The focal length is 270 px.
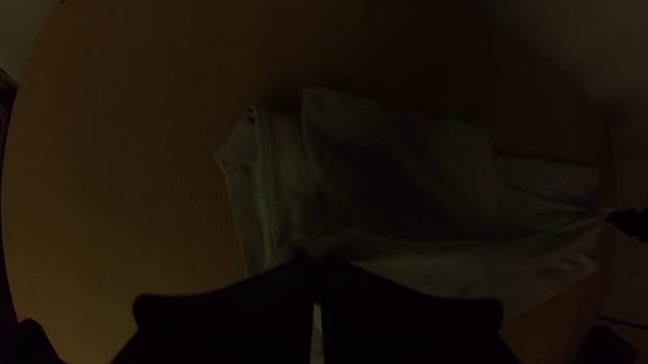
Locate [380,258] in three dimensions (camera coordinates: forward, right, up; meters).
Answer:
(0.160, 0.036, -0.048)

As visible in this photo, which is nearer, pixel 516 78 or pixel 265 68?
pixel 265 68

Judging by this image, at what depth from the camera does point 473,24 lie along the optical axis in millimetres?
273

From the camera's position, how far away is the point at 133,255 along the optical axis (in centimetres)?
16.3

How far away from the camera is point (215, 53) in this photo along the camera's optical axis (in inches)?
7.68

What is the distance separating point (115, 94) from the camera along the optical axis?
171 mm

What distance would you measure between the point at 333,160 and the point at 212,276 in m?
0.124

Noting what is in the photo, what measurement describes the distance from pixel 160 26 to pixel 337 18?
175 mm

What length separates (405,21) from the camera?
0.240 meters

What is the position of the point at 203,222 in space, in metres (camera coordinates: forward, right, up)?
(0.180, -0.089, -0.029)

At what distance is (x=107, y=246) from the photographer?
0.518 feet

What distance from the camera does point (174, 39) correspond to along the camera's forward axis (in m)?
0.188

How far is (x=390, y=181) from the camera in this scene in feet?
0.564

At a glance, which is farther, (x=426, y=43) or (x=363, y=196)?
(x=426, y=43)

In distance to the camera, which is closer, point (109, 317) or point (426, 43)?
point (109, 317)

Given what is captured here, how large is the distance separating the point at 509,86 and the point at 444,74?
0.411 ft

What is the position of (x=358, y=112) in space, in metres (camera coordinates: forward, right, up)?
(0.169, 0.023, 0.045)

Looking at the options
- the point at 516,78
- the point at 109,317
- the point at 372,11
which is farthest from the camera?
the point at 516,78

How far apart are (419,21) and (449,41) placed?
42mm

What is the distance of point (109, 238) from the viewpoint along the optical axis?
15.9cm

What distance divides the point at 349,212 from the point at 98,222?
0.203 m

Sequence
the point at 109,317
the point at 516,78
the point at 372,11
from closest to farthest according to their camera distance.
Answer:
the point at 109,317 < the point at 372,11 < the point at 516,78

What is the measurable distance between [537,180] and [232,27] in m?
0.344
